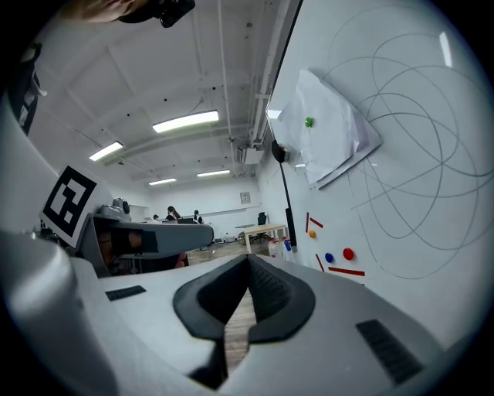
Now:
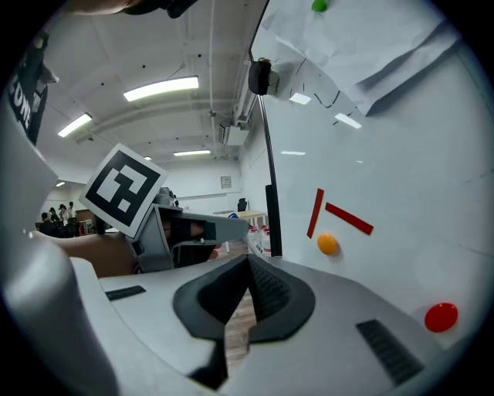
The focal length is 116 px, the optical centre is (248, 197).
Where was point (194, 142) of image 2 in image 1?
[214, 163]
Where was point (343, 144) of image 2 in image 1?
[313, 197]
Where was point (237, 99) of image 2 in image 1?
[251, 124]
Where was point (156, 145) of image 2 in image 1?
[180, 167]
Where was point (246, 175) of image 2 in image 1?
[264, 190]
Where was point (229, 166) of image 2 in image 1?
[247, 183]
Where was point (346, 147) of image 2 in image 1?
[313, 198]
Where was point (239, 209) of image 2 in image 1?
[259, 223]
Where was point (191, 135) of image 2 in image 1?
[211, 157]
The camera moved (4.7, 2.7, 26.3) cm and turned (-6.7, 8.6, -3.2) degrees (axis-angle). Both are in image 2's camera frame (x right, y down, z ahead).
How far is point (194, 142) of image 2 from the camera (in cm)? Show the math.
In image 1: (214, 163)
Lens distortion: too large to triangulate
Depth by eye: about 354.4 cm
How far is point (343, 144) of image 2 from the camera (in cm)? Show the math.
In image 1: (313, 197)
Lens distortion: too large to triangulate
Depth by eye: about 10.0 cm
